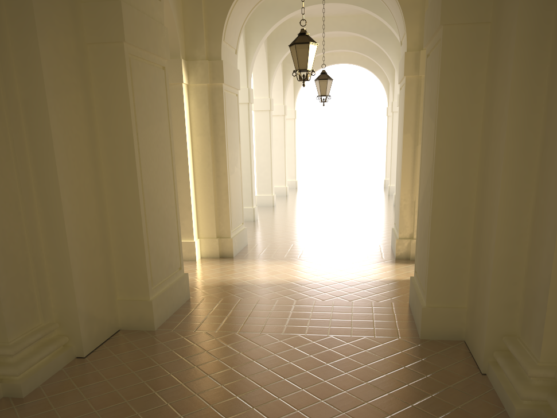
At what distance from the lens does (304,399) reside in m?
4.66

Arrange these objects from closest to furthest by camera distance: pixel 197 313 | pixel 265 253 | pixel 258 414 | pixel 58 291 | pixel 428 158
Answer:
pixel 258 414
pixel 58 291
pixel 428 158
pixel 197 313
pixel 265 253

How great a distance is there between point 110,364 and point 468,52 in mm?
5254

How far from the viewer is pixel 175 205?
7801 mm

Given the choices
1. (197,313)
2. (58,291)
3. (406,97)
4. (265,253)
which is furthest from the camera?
(265,253)

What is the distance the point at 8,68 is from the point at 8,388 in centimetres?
321

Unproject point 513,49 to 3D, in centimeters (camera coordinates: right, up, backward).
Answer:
(209, 139, -473)

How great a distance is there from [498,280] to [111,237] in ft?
15.4

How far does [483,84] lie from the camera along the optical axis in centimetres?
572

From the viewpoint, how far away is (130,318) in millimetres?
6689

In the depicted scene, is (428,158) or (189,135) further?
(189,135)

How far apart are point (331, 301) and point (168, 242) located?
2.64 metres

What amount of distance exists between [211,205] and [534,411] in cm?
796

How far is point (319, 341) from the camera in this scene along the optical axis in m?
6.12

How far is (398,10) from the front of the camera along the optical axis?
10317mm

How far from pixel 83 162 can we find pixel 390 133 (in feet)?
72.7

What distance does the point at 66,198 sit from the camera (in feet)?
18.6

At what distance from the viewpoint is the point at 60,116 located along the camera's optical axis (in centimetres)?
568

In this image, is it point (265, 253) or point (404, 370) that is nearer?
point (404, 370)

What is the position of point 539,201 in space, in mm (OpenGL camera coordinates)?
(2353, 62, -4571)

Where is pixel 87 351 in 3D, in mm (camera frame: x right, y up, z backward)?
(-2303, -1703, -5883)

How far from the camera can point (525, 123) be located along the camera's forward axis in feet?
15.6

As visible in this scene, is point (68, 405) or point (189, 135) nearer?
point (68, 405)
